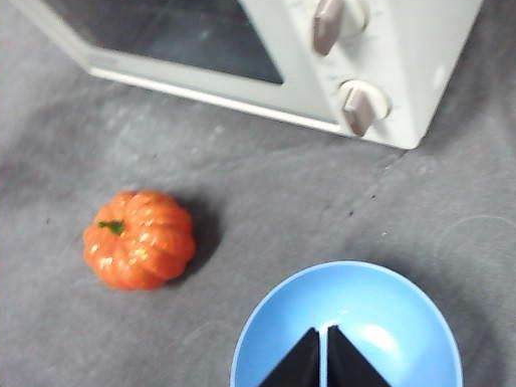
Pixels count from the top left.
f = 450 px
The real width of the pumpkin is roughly 8.3 cm.
